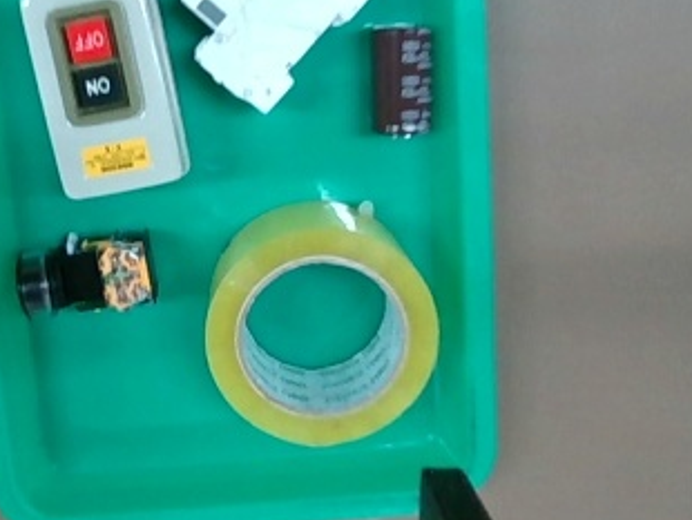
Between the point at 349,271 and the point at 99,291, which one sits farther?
the point at 349,271

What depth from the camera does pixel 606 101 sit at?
45.3 centimetres

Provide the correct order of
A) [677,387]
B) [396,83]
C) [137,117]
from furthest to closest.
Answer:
1. [677,387]
2. [396,83]
3. [137,117]

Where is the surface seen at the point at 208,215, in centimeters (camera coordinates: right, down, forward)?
(-7.1, -2.3, 44.2)

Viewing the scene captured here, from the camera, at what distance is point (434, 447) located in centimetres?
49.3

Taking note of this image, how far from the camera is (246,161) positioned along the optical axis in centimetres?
43.6

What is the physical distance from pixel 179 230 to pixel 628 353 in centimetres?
25.1

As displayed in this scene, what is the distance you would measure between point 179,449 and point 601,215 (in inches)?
10.14

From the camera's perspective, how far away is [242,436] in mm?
484

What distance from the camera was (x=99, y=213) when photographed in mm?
433

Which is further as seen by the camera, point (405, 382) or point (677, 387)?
point (677, 387)

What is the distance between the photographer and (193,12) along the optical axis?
407 millimetres

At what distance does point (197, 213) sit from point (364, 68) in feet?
0.368

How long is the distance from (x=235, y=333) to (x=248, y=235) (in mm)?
50

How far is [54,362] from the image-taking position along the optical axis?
1.495 ft

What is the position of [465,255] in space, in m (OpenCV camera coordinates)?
(0.057, -0.003, 0.437)

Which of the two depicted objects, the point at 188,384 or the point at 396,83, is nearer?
the point at 396,83

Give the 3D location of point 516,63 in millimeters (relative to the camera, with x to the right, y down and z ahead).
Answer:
(84, -99, 441)

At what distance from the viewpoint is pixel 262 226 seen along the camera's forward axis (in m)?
0.425

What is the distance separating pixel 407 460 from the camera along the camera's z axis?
49.1 centimetres

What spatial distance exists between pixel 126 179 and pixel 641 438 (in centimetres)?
32.1

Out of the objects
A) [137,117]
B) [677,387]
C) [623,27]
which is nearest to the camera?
[137,117]

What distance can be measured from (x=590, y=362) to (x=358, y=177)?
0.542 ft
